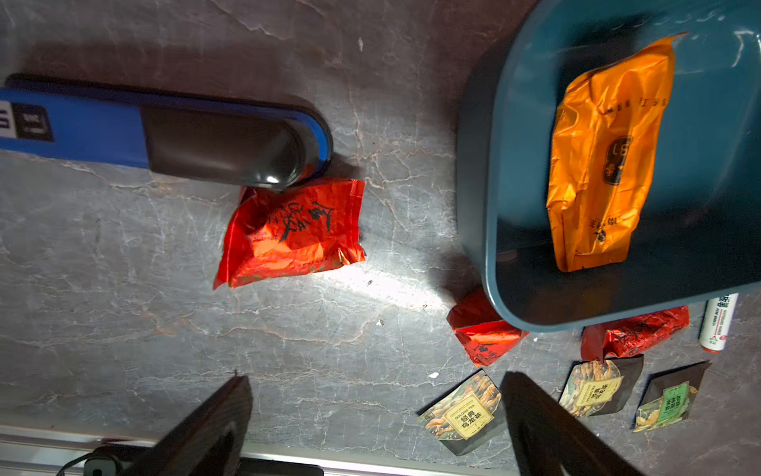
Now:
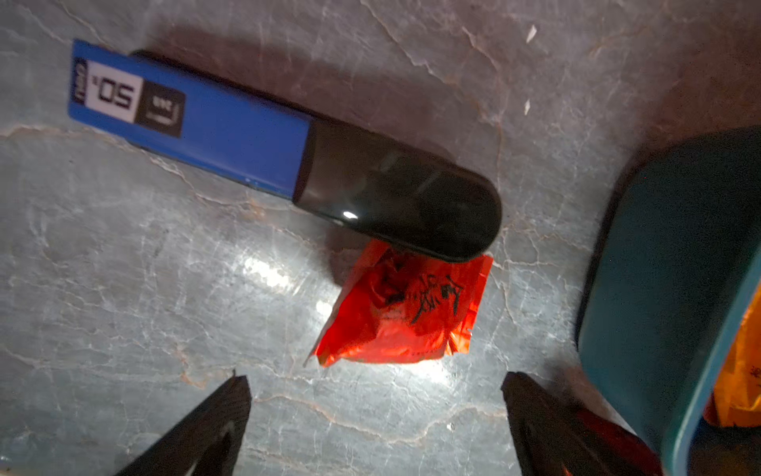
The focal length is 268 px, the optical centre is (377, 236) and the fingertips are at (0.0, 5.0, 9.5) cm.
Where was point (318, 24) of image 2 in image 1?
[156, 13]
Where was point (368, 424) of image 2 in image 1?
[314, 334]
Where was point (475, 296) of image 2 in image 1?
[353, 213]
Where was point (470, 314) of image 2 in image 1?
[352, 229]
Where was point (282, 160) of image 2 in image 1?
[131, 140]
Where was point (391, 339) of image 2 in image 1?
[269, 256]
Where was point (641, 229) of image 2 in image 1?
[466, 129]
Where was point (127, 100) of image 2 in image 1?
[6, 122]
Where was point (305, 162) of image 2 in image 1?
[147, 138]
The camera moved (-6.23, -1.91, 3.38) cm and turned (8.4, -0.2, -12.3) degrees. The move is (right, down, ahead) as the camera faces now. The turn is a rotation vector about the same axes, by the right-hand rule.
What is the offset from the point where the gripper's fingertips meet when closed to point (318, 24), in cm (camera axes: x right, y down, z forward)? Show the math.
Match in image 1: (156, 13)
Lens distortion: small
Corrected for the turn = (156, 13) rotated by (-8.4, 0.2, 12.3) degrees = (224, 37)
Parallax in x = 224 - 318 = -94 px
Pixels from centre = 224 - 377 = -153 px
Depth = (focal length * move right - pixels from centre * move ahead) / parallax = (268 * (-6.23) - (-153) * 3.38) / (-94) = (-1669.64 - (-517.14)) / (-94) = -1152.5 / (-94) = 12.3 cm
Right of the camera ~ -2.7 cm
Down from the camera ~ -9.2 cm
Offset = (right, down, depth) - fingertips = (-2.7, -9.2, 12.3) - (0.0, 5.0, 9.5) = (-2.7, -14.2, 2.8) cm
Is that point where the fingertips would close? no
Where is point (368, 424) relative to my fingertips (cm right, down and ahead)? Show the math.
Match in image 1: (314, 334)
Lens distortion: small
Corrected for the turn = (314, 334) rotated by (-8.4, 0.2, 12.3) degrees = (286, 364)
Parallax in x = 286 - 368 = -82 px
Pixels from centre = 286 - 377 = -91 px
Depth = (focal length * move right - pixels from centre * move ahead) / parallax = (268 * (-6.23) - (-91) * 3.38) / (-82) = (-1669.64 - (-307.58)) / (-82) = -1362.06 / (-82) = 16.6 cm
Right of the camera ~ -0.6 cm
Down from the camera ~ 10.9 cm
Offset = (right, down, depth) - fingertips = (-0.6, 10.9, 16.6) - (0.0, 5.0, 9.5) = (-0.6, 5.9, 7.1) cm
Is that point where the fingertips would close? no
